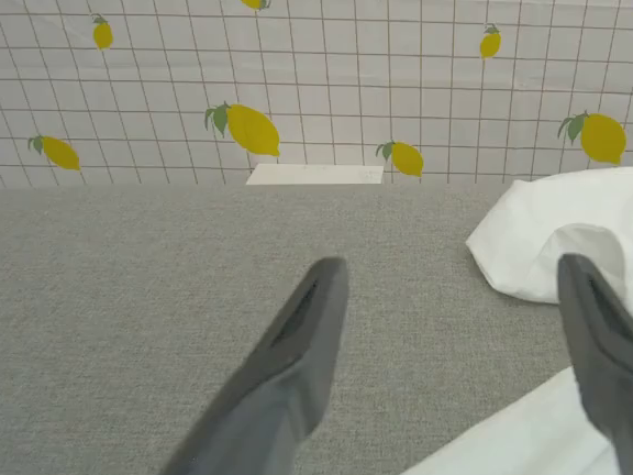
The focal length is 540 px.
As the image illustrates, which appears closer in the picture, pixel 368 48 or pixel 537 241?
pixel 537 241

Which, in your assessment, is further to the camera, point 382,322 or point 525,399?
point 382,322

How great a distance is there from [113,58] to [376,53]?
1.354 ft

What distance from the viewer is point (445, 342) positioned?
9.94 inches

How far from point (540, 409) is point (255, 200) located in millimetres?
260

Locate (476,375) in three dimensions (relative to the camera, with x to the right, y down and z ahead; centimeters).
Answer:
(7.1, 6.2, 23.4)

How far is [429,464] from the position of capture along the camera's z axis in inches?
7.38

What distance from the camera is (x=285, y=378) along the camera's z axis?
0.08 m

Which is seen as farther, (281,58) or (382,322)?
(281,58)

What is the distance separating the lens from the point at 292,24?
2.759 ft

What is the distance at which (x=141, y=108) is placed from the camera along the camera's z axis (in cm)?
96.0

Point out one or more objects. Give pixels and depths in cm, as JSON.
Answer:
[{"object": "lemon-print grid panel", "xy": [282, 23], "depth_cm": 84.4}]

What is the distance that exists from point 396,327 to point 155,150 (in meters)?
0.82

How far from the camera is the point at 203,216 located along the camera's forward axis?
0.39 metres

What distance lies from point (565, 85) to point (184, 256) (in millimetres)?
707

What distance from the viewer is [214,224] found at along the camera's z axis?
0.38m

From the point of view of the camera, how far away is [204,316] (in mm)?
291

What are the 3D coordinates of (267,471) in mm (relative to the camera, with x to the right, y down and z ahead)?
(-6, 30, 73)
